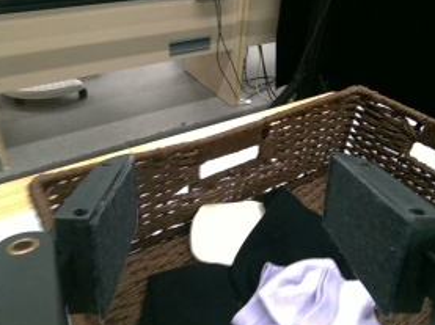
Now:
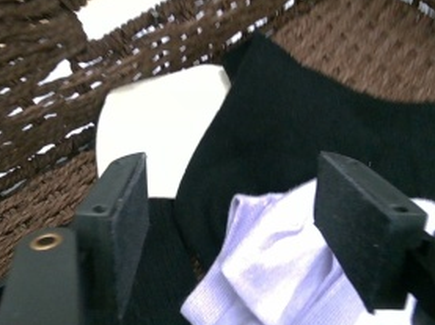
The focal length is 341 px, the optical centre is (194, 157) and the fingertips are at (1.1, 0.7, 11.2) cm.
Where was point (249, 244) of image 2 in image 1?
[273, 283]
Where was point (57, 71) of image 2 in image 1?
[182, 190]
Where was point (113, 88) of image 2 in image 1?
[204, 204]
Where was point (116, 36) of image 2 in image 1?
[212, 179]
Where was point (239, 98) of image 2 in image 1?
[270, 216]
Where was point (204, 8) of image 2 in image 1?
[254, 172]
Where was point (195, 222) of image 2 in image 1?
[242, 279]
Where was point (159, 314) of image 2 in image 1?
out of view
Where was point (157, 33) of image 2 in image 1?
[230, 180]
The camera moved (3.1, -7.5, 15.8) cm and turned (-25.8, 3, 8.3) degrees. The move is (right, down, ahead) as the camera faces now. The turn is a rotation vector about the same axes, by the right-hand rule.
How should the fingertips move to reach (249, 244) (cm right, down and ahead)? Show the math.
Match in image 1: (273, 283)
Lens distortion: small
With the camera's turn undone = (273, 283) rotated by (25.8, -3, -8.3) degrees = (256, 114)
Shift in y = 114 - 244 = -130 px
Pixels from centre = 114 - 157 = -43 px
Depth = (focal length · move down - pixels from centre · move ahead) / shift = (341 · (-7.5) - (-43) · 15.8) / (-130) = (-2557.5 - (-679.4)) / (-130) = -1878.1 / (-130) = 14.4 cm
Right of the camera = (x - centre x) · depth / focal length = (249 - 194) · 14.4 / 341 = 2.3 cm
Down from the camera = (y - centre y) · depth / focal length = (244 - 157) · 14.4 / 341 = 3.7 cm
From the fingertips = (right, down, depth) - fingertips = (2.3, 3.7, 14.4) - (1.1, 0.7, 11.2) = (1.2, 3.0, 3.2) cm
Between the fingers? no
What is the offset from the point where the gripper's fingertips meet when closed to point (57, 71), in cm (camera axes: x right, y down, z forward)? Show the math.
Match in image 1: (182, 190)
Lens distortion: small
With the camera's turn undone = (182, 190) rotated by (25.8, -3, -8.3) degrees = (156, 34)
Shift in x = 156 - 57 = 99 px
Pixels from centre = 156 - 194 = -38 px
Depth = (focal length · move right - pixels from centre · move ahead) / shift = (341 · 3.1 - (-38) · 15.8) / 99 = (1057.1 - (-600.4)) / 99 = 1657.5 / 99 = 16.7 cm
Right of the camera = (x - centre x) · depth / focal length = (57 - 194) · 16.7 / 341 = -6.7 cm
Down from the camera = (y - centre y) · depth / focal length = (71 - 157) · 16.7 / 341 = -4.2 cm
From the fingertips = (right, down, depth) - fingertips = (-6.7, -4.2, 16.7) - (1.1, 0.7, 11.2) = (-7.8, -4.9, 5.5) cm
Between the fingers? no
